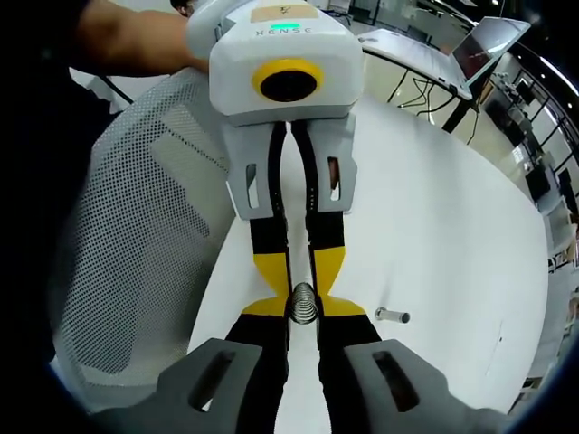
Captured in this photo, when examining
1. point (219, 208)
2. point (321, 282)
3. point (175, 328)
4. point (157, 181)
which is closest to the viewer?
point (321, 282)

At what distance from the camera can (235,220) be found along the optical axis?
241mm

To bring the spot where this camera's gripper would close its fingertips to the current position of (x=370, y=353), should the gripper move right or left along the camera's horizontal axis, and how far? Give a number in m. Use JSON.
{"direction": "right", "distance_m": 0.021}

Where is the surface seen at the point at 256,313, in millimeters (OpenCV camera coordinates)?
(-20, 49, 85)

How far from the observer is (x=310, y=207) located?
121mm

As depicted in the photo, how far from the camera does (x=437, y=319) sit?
0.19 meters

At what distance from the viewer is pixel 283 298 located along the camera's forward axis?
10.5 cm

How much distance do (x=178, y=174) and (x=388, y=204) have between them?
0.958ft

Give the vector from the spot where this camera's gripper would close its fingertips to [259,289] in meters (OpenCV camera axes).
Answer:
(-0.047, 0.025, 0.081)

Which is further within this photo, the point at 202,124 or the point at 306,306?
the point at 202,124

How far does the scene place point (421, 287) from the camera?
211mm

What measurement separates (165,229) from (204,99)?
0.573 ft

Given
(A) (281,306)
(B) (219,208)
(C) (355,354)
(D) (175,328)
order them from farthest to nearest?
(B) (219,208)
(D) (175,328)
(A) (281,306)
(C) (355,354)

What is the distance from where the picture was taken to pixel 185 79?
0.486 ft

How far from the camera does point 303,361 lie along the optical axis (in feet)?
0.57

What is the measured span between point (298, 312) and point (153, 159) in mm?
203

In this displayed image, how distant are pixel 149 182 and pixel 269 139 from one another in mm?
155

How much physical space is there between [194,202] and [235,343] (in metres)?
0.25

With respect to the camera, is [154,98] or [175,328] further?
[175,328]

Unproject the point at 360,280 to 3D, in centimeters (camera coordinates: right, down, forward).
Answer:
(7.8, 8.1, 21.5)

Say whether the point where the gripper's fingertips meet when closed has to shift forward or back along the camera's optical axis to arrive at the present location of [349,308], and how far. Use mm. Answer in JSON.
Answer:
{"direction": "back", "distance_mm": 38}

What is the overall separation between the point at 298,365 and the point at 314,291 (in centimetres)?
13.0

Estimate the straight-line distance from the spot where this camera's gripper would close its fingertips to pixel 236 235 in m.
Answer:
0.14

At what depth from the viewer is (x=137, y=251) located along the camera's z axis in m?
0.15

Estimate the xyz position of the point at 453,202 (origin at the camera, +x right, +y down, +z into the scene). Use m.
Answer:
(0.294, -0.021, 0.270)

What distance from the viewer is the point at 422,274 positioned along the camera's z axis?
8.60 inches

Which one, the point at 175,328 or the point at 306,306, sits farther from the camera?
the point at 175,328
